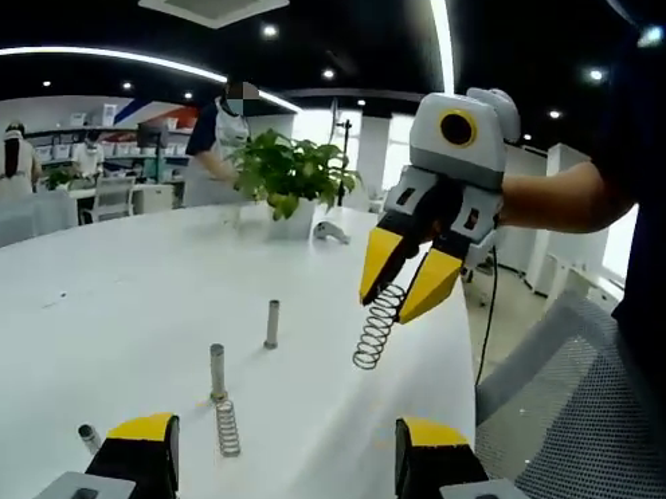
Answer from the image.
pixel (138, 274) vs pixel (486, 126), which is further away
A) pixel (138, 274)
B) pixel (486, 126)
A
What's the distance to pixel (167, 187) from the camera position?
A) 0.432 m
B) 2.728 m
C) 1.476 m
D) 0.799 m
B
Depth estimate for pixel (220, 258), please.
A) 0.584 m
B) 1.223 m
A
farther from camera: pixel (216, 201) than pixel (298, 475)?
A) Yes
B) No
A
